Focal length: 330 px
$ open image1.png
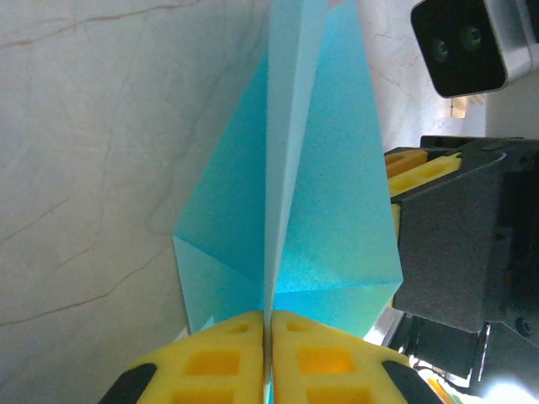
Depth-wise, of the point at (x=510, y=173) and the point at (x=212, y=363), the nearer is the point at (x=212, y=363).
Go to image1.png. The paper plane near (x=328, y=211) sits 89 mm from the camera.
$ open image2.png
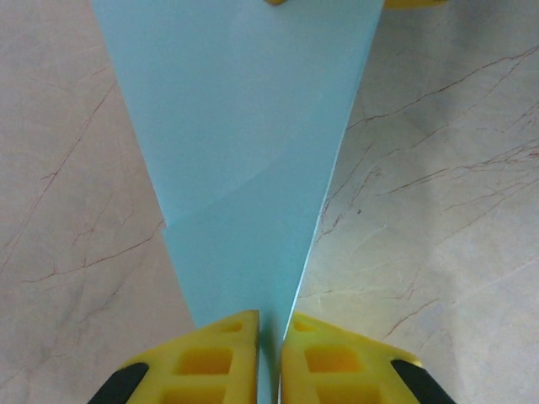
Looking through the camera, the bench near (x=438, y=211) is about 98 mm away.
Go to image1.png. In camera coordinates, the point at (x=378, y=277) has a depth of 95 mm.
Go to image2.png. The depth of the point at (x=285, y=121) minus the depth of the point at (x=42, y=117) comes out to -27 mm.
